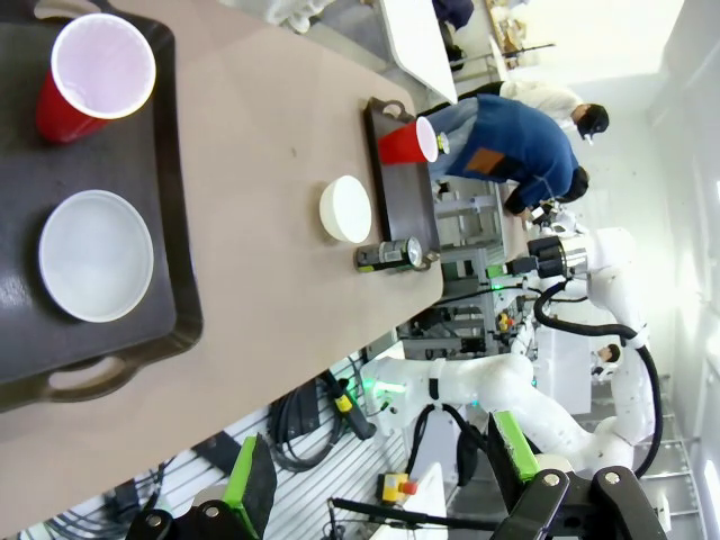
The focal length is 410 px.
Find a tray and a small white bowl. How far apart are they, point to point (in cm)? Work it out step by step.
Tray: at (131, 158), depth: about 37.8 cm
Small white bowl: at (345, 213), depth: about 65.0 cm
Difference across the image: about 22.5 cm
Depth difference = 65.0 - 37.8 = 27.2 cm
Distance = sqrt(difference across the image^2 + depth difference^2) = sqrt(22.5^2 + 27.2^2) = 35.3 cm
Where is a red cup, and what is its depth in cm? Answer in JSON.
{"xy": [411, 143], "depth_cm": 85.4}
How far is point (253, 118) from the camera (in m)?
0.552
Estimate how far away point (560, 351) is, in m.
2.459
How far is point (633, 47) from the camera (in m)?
3.167
